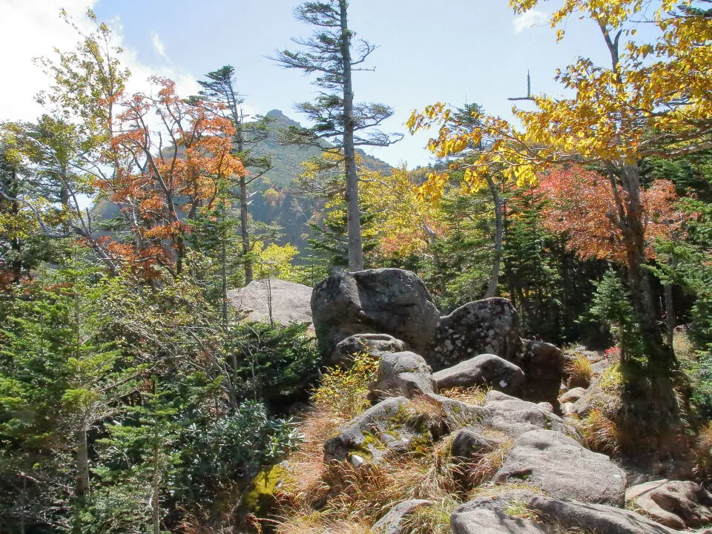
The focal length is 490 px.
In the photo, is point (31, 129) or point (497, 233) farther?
point (497, 233)

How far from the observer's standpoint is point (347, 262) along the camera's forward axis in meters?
17.4

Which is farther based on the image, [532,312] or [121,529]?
[532,312]

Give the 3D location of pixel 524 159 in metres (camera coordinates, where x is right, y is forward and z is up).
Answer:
(1.74, 5.01, 1.10)

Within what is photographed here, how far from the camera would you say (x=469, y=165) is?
15.8 feet

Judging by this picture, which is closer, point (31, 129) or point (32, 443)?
point (32, 443)

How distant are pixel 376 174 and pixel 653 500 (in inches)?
596

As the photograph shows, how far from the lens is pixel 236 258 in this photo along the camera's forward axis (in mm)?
8789

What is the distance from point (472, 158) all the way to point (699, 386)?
851cm

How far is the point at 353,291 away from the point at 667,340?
304 inches

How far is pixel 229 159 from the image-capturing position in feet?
45.0

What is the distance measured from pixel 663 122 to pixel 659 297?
13.5m

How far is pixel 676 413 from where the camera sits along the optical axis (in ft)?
24.7

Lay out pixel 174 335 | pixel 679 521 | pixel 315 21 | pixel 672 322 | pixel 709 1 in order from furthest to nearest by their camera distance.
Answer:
pixel 315 21
pixel 672 322
pixel 174 335
pixel 679 521
pixel 709 1

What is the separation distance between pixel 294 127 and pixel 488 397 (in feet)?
34.0

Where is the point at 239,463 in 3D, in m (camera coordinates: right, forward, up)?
(-1.50, 6.22, -2.51)

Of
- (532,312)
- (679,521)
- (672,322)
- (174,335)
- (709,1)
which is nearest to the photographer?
(709,1)

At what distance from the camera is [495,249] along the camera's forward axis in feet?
49.5

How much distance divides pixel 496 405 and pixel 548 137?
9.84 ft

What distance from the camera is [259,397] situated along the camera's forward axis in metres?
7.72

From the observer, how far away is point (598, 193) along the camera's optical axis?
1177 cm

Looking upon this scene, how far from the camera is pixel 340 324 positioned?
28.7 ft

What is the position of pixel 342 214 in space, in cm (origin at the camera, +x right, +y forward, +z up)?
(-50, 1762, 190)
